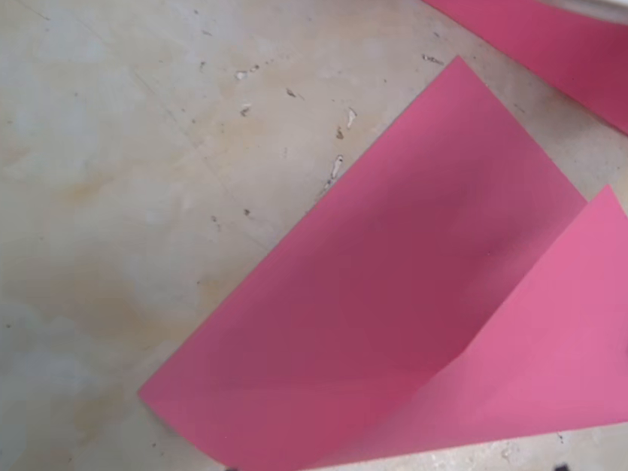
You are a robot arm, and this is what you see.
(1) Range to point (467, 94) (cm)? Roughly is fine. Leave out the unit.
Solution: 22
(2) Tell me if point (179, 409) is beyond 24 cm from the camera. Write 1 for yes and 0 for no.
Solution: 0
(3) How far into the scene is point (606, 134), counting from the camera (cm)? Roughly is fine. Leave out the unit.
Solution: 24
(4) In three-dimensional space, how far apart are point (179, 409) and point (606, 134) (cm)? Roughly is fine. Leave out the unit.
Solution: 23
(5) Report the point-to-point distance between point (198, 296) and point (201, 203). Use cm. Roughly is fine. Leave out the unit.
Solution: 3
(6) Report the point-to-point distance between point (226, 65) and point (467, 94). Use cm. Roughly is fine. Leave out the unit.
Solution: 11
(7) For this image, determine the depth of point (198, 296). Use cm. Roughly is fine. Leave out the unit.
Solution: 19
